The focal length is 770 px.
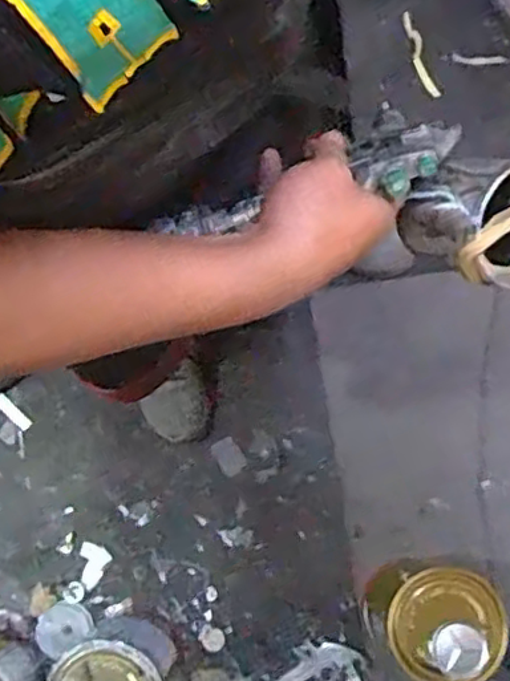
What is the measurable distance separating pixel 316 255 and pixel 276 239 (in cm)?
2.6

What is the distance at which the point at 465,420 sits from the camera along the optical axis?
1323mm

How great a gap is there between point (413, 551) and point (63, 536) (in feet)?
1.885

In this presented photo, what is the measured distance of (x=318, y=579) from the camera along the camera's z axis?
1.252 m

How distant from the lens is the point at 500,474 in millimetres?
1297

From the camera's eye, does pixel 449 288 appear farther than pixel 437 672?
Yes

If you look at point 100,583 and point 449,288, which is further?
point 449,288

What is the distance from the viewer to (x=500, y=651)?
105.0 cm

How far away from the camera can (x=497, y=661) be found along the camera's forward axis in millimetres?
1051

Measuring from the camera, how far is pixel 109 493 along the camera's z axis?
4.140 feet

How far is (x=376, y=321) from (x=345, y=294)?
73mm

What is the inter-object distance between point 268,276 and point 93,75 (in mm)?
194

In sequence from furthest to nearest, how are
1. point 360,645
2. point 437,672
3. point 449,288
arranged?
point 449,288, point 360,645, point 437,672

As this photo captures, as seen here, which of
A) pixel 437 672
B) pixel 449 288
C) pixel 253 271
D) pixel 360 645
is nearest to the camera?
pixel 253 271

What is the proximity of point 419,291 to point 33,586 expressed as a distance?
2.697ft

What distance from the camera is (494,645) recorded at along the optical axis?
104.8 cm

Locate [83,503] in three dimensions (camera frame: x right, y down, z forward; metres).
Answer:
(-0.285, 0.270, 1.256)

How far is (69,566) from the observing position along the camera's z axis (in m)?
1.233

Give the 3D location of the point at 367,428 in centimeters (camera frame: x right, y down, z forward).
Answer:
(19.1, 15.0, 130.8)

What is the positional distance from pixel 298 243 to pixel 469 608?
79.2 cm

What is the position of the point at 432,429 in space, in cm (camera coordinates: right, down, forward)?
(30.2, 15.2, 131.5)

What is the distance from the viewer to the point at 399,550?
1251mm

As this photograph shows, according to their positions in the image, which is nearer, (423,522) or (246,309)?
(246,309)
